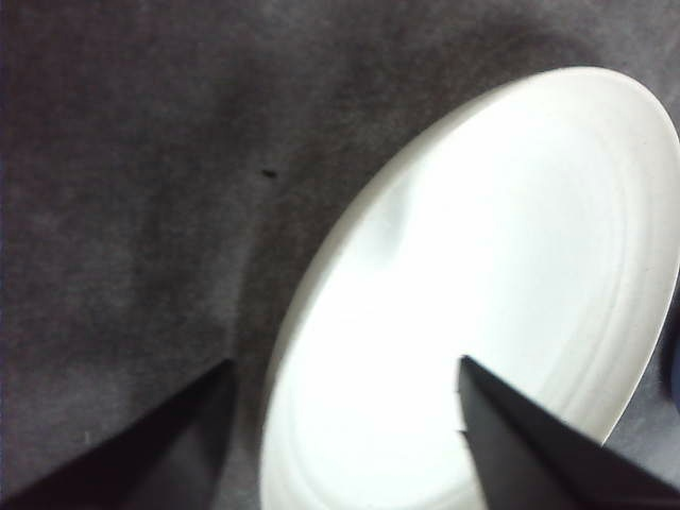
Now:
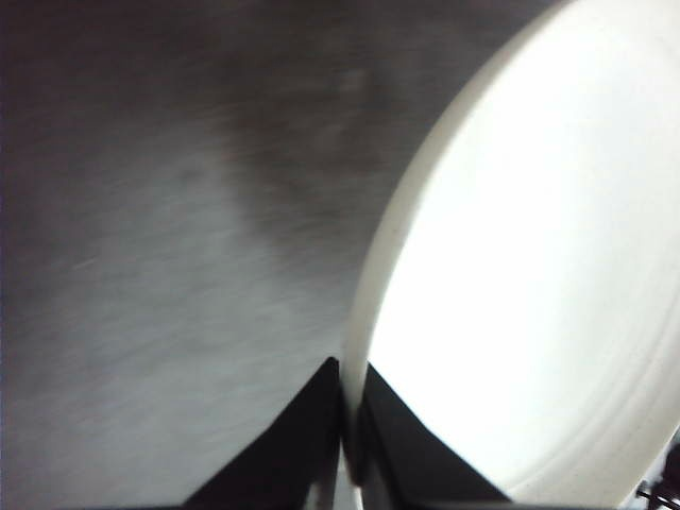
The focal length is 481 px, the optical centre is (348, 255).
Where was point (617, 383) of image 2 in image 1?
out of view
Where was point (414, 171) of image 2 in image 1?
moved
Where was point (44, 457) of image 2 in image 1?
out of view
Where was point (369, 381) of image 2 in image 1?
on the gripper
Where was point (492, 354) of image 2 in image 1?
out of view
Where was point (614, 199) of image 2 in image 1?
out of view
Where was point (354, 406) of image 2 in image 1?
on the gripper
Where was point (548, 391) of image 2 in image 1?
out of view
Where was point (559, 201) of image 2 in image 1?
out of view
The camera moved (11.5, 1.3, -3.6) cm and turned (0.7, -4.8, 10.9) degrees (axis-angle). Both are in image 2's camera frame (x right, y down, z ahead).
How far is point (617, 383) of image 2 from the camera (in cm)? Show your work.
Same point in image 1: out of view, so can't triangulate
Estimated depth ≈ 21.5 cm
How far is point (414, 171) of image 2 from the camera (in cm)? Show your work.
Same point in image 1: it moved, so can't triangulate
Estimated depth ≈ 8.5 cm
